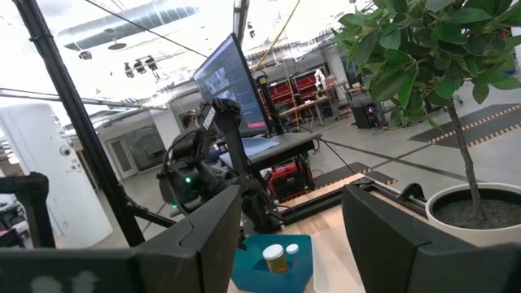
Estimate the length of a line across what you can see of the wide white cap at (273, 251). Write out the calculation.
Physical size ≈ 4.6 cm
Edges: (264, 256), (283, 247)
Apparent size = sqrt((283 - 264)^2 + (256 - 247)^2) = 21 px
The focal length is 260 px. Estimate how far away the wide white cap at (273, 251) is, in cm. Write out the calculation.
Distance from the camera = focal length * physical size / apparent size = 260 * 4.6 / 21 = 57.0 cm
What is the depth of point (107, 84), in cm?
462.3
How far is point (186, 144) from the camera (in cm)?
56.7
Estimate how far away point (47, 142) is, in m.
3.890
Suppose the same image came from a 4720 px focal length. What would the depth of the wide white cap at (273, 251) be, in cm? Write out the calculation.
Distance from the camera = focal length * physical size / apparent size = 4720 * 4.6 / 21 = 1033.9 cm
